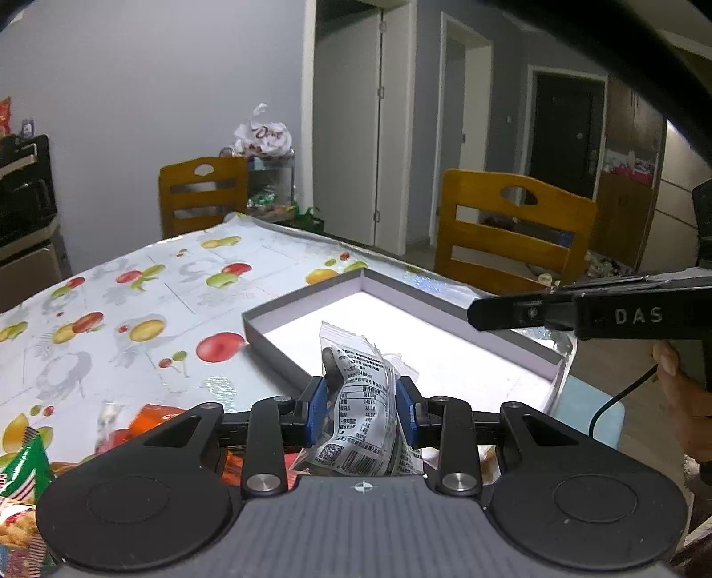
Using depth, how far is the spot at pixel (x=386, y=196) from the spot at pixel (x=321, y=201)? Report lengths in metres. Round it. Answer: Roughly 0.7 m in a straight line.
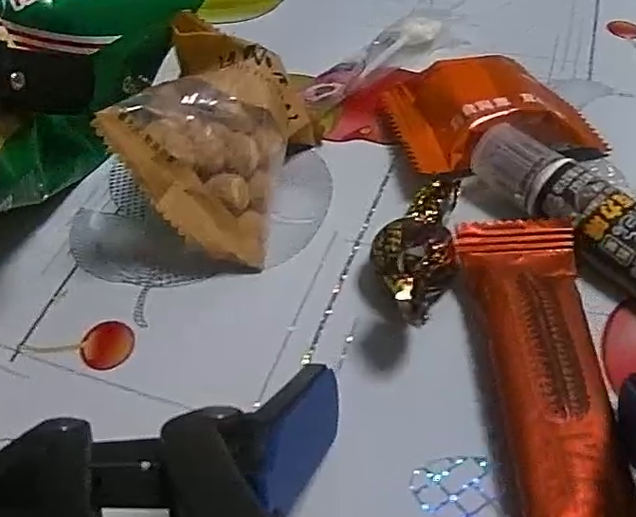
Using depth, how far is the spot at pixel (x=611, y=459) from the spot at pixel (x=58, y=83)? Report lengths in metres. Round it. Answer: Roughly 0.2 m in a straight line.
